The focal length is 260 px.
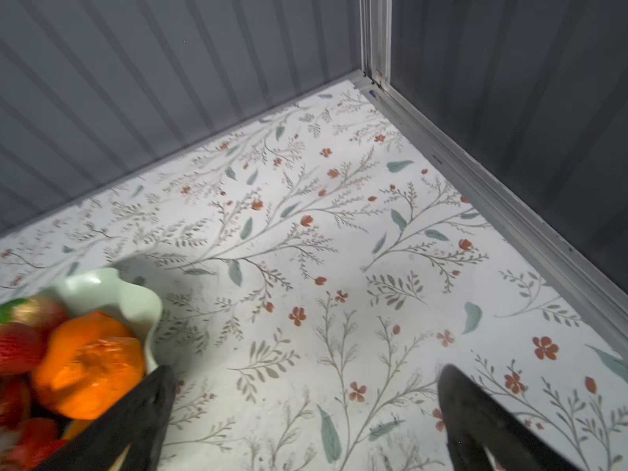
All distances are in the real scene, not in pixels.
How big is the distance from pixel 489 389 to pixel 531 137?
23.4 centimetres

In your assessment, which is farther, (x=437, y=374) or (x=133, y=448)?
(x=437, y=374)

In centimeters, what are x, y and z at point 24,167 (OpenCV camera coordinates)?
(-45.8, -10.1, 40.4)

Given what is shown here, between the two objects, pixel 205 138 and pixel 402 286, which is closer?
pixel 402 286

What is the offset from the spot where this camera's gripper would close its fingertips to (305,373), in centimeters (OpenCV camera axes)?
(-0.4, 6.3, 13.5)

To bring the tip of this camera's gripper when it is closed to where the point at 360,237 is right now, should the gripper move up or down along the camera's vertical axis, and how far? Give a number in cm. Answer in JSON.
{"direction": "up", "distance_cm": 4.7}

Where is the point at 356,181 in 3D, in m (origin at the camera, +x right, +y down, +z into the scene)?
(0.052, -0.064, 0.328)

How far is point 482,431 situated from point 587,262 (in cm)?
27.3

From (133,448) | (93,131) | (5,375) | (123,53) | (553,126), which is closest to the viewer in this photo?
(133,448)

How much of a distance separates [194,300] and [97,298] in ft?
0.300

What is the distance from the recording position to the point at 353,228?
29.4cm

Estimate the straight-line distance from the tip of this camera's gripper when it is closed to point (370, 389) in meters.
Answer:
0.146

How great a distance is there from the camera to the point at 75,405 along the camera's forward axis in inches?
6.95

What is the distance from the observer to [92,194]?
430mm

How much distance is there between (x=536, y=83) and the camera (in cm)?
25.0

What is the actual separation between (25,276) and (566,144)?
0.664 metres

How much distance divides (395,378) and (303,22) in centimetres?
46.5

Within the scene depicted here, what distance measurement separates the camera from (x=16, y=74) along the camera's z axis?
0.325m

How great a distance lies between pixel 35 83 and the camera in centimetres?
33.8

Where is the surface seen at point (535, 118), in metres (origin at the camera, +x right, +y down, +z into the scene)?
(0.218, -0.108, 0.263)

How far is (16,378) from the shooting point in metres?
0.208

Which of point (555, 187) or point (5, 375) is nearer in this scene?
point (5, 375)

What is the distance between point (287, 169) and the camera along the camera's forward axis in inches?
14.34

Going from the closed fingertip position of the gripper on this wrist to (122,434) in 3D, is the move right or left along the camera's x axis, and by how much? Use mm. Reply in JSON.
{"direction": "left", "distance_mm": 44}

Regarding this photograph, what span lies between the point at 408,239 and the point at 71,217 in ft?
1.646

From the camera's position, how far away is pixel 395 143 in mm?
346

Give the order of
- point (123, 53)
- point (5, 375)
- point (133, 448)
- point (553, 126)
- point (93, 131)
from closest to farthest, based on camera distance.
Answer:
point (133, 448) < point (5, 375) < point (553, 126) < point (123, 53) < point (93, 131)
